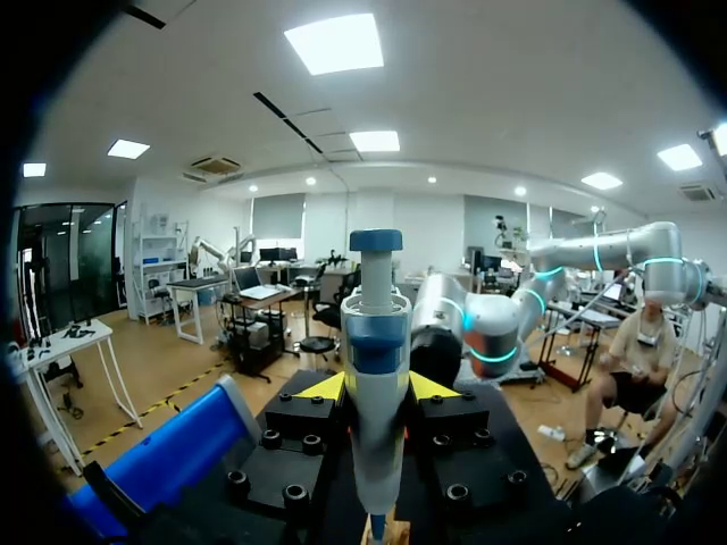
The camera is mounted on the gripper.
Is the spot at (541,368) farther from the camera than the spot at (315,206)? Reply YES or NO. -> NO
Is the spot at (252,123) farther from the camera than the spot at (491,240)? Reply YES or NO. -> NO
Is the spot at (237,408) farther from the camera than the spot at (414,153)? Reply YES or NO. -> NO
the camera and the spot at (377,141) more than 1 meter apart? Reply YES or NO. -> YES
